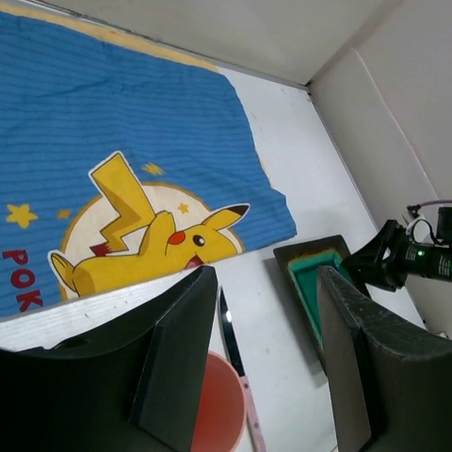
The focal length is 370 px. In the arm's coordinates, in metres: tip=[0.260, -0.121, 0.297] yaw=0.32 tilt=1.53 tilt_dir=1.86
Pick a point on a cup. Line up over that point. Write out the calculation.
Cup: at (220, 426)
Where the gripper would land: (65, 396)
Gap right in the image ≈ 0.108 m
Gap up in the image ≈ -0.024 m
Image right, in the arm's axes = (cos(yaw), sin(yaw)) = (cos(0.32), sin(0.32)) = (0.949, 0.315)
Image up, in the arm's axes = (-sin(yaw), cos(yaw)) = (-0.315, 0.949)
Move = gap right × image right + gap up × image up = 0.108 × (0.949, 0.315) + (-0.024) × (-0.315, 0.949) = (0.110, 0.011) m
Goal = tip + move = (0.260, -0.121) + (0.110, 0.011) = (0.370, -0.110) m
Distance to move = √(0.110² + 0.011²) = 0.111 m
Already lined up (within 0.02 m)? 0.111 ≥ 0.02, so no
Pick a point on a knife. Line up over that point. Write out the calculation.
Knife: at (224, 313)
Where the gripper would land: (65, 396)
Gap right in the image ≈ 0.160 m
Gap up in the image ≈ 0.126 m
Image right, in the arm's axes = (cos(yaw), sin(yaw)) = (cos(0.32), sin(0.32)) = (0.949, 0.315)
Image up, in the arm's axes = (-sin(yaw), cos(yaw)) = (-0.315, 0.949)
Move = gap right × image right + gap up × image up = 0.160 × (0.949, 0.315) + 0.126 × (-0.315, 0.949) = (0.112, 0.170) m
Goal = tip + move = (0.260, -0.121) + (0.112, 0.170) = (0.372, 0.049) m
Distance to move = √(0.112² + 0.170²) = 0.204 m
Already lined up (within 0.02 m)? 0.204 ≥ 0.02, so no
